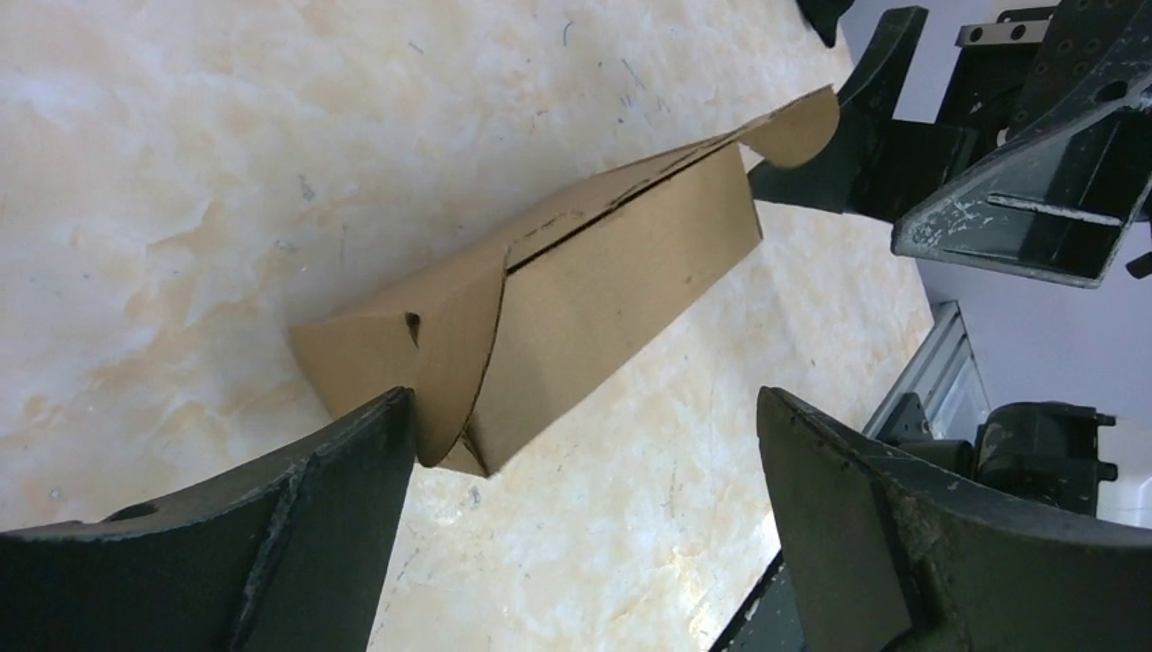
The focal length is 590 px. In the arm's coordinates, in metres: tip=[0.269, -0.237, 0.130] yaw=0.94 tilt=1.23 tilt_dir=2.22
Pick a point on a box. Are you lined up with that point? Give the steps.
Box: at (514, 325)
Where the gripper would land if lowered vertically: (547, 408)
Offset right in the image ≈ -0.015 m
Offset up in the image ≈ 0.020 m
Image right, in the arm's axes = (cos(yaw), sin(yaw)) = (cos(0.94), sin(0.94)) = (0.590, 0.808)
Image up, in the arm's axes = (-sin(yaw), cos(yaw)) = (-0.808, 0.590)
Move = offset right × image right + offset up × image up = -0.015 × (0.590, 0.808) + 0.020 × (-0.808, 0.590) = (-0.025, 0.000) m
Target = tip + move = (0.269, -0.237) + (-0.025, 0.000) = (0.244, -0.237) m
Length of the move = √((-0.025)² + 0.000²) = 0.025 m
Lined up (within 0.02 m)? 0.025 ≥ 0.02, so no
